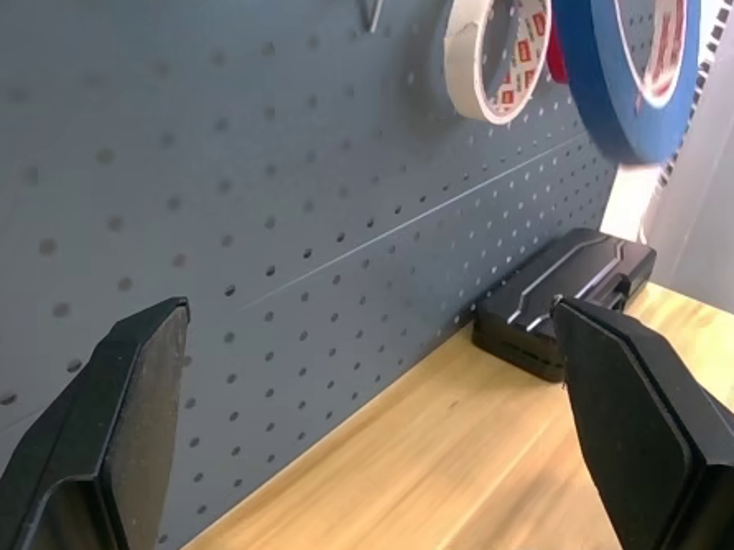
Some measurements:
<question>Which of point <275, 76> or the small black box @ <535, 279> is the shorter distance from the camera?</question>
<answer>point <275, 76></answer>
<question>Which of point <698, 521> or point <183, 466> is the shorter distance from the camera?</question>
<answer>point <698, 521></answer>
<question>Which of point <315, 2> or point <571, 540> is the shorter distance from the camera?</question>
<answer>point <315, 2></answer>
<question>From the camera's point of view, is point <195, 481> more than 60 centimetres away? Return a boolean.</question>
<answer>False</answer>
